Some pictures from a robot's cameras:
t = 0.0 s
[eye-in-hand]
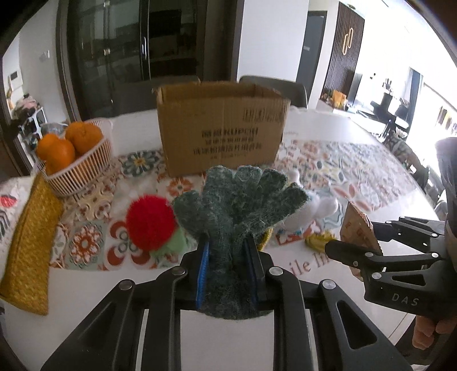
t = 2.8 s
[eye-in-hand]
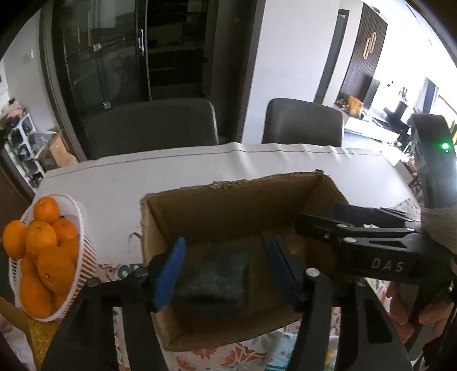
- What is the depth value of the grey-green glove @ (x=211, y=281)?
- 0.223 m, roughly.
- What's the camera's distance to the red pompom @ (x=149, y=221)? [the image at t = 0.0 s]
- It's about 0.202 m away.
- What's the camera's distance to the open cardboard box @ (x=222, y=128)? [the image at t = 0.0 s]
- It's roughly 0.283 m from the lens.
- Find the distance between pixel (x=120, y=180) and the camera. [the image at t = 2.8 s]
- Maybe 0.369 m.
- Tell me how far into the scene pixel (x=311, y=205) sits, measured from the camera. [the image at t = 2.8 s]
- I'd say 0.256 m.
